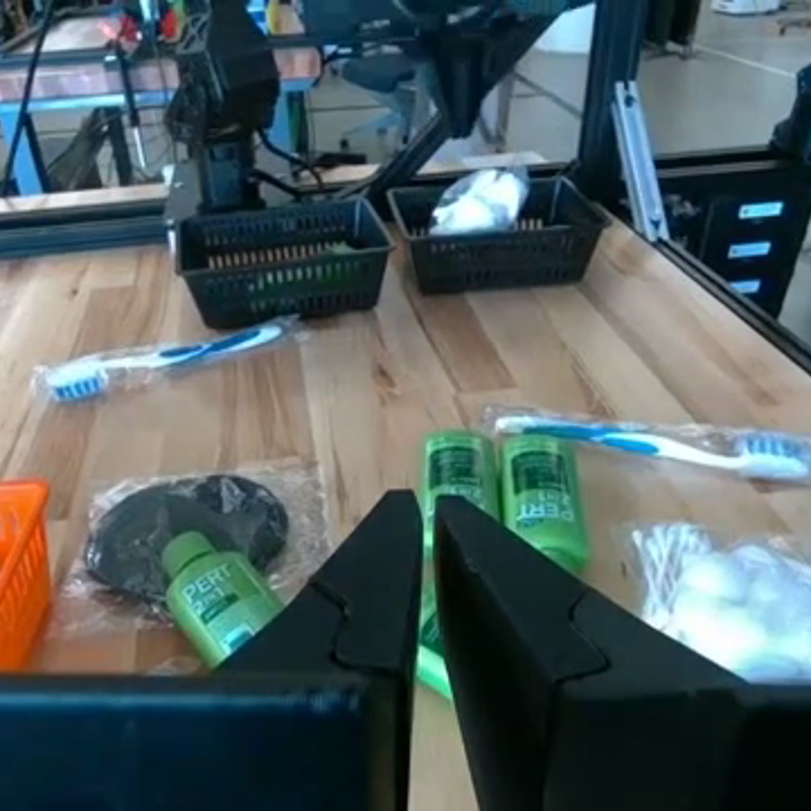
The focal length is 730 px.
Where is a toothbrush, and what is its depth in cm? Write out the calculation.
Pixel: (771, 453)
Edge pixels: (496, 428), (809, 460)
Span in pixels = sqrt((809 - 496)^2 + (460 - 428)^2) = 315 px
Real span ≈ 16.1 cm
Depth = focal length * real span / span in pixels = 730 * 16.1 / 315 = 37.3 cm
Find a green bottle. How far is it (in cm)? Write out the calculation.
Pixel: (226, 604)
Edge pixels: (173, 620), (246, 560)
Span in pixels = sqrt((246 - 173)^2 + (620 - 560)^2) = 94 px
Real span ≈ 3.8 cm
Depth = focal length * real span / span in pixels = 730 * 3.8 / 94 = 29.5 cm
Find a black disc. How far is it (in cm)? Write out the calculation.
Pixel: (226, 508)
Edge pixels: (85, 564), (282, 505)
Span in pixels = sqrt((282 - 85)^2 + (564 - 505)^2) = 206 px
Real span ≈ 9.7 cm
Depth = focal length * real span / span in pixels = 730 * 9.7 / 206 = 34.4 cm
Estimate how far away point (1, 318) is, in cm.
57.4
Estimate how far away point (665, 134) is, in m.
3.269
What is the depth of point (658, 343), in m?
0.496
